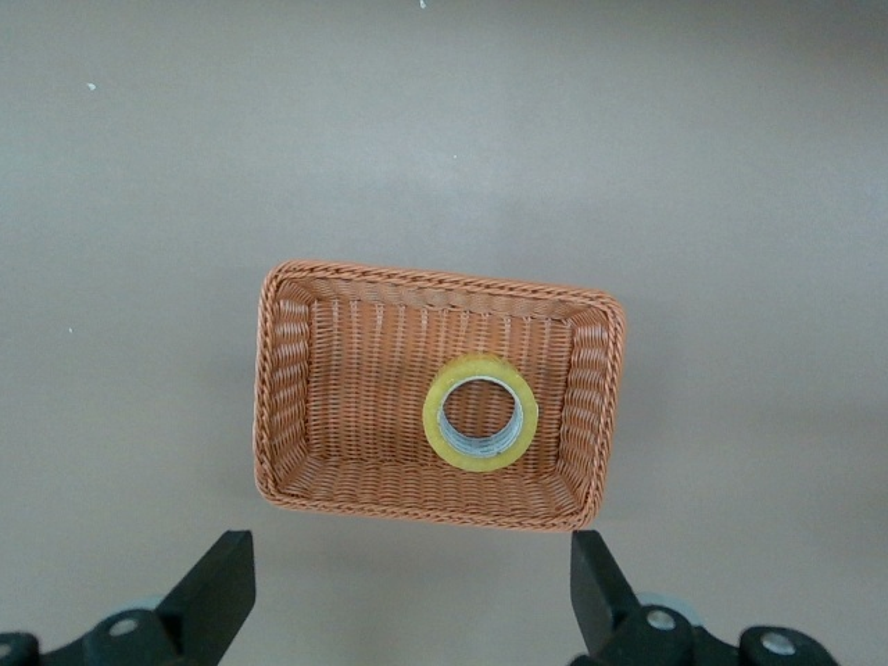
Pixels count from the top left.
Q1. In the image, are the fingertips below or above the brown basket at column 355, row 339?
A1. below

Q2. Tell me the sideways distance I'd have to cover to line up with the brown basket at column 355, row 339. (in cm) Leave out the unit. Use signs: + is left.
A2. 8.6

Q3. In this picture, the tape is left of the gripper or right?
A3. right

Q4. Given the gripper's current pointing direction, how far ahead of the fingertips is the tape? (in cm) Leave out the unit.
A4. 35.8

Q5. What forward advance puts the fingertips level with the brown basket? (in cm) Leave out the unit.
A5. 40.0

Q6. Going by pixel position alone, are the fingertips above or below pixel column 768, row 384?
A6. below

